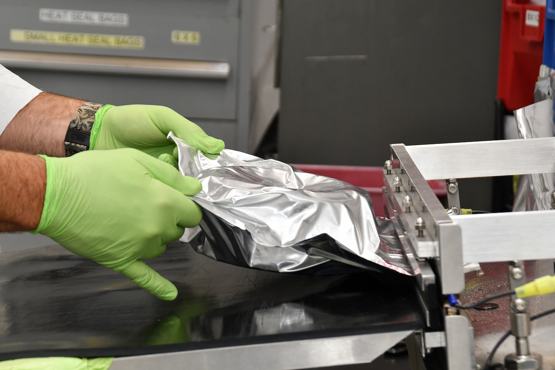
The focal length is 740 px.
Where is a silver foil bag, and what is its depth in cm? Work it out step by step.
Position in the image: (283, 218)
Endpoints: (181, 173), (403, 256)
Size in pixels = √((403 - 181)² + (256 - 173)²) = 237 px
Physical size ≈ 26.0 cm
Depth = focal length × physical size / size in pixels = 740 × 26.0 / 237 = 81.2 cm
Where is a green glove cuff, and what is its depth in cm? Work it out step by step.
Position in the image: (47, 196)
Endpoints: (41, 231), (50, 158)
Size in pixels = √((50 - 41)² + (231 - 158)²) = 74 px
Physical size ≈ 7.9 cm
Depth = focal length × physical size / size in pixels = 740 × 7.9 / 74 = 79.0 cm
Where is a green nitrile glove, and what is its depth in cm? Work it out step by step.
Position in the image: (118, 210)
Endpoints: (46, 183), (181, 233)
Size in pixels = √((181 - 46)² + (233 - 183)²) = 144 px
Physical size ≈ 15.6 cm
Depth = focal length × physical size / size in pixels = 740 × 15.6 / 144 = 80.2 cm
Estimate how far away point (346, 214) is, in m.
0.796
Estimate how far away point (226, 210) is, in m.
0.805
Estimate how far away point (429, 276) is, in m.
0.697
